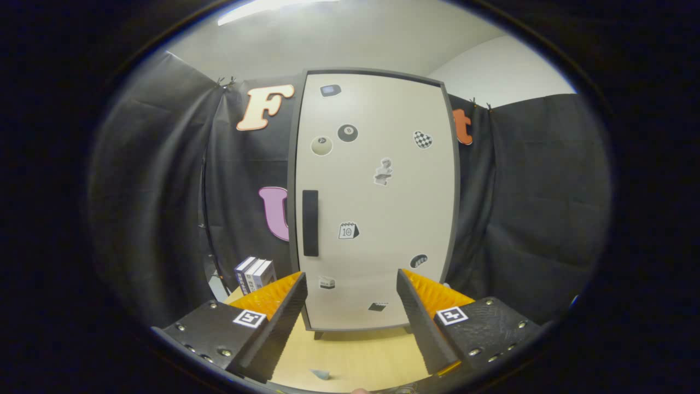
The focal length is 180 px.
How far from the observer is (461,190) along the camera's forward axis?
0.973 meters

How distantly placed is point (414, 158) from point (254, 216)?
2.490 ft

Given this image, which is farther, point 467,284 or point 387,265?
point 467,284

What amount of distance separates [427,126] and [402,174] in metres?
0.156

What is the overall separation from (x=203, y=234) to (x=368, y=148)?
0.940 meters

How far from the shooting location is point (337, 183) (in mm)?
354

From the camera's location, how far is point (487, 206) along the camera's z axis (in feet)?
3.285

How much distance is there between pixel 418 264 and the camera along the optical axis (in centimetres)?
38.8

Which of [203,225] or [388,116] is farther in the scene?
[203,225]

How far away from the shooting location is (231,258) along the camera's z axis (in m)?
0.752

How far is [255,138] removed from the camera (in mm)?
738

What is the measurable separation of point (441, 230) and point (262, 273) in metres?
0.610

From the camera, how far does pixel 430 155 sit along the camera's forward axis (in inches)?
14.28

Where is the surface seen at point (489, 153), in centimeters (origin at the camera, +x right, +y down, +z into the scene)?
(96.3, -41.0, 95.1)

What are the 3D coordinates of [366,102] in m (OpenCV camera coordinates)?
(0.029, -0.264, 0.343)

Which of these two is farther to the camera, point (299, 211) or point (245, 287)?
point (245, 287)

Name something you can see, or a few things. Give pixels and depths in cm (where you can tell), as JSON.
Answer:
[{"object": "small pale blue scrap", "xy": [321, 374]}, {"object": "dark vertical handle", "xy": [309, 222], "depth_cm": 34.8}, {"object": "light wooden table", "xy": [355, 355]}, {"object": "tall cream cabinet", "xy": [377, 202], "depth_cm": 36.5}]

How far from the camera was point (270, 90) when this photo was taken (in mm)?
711
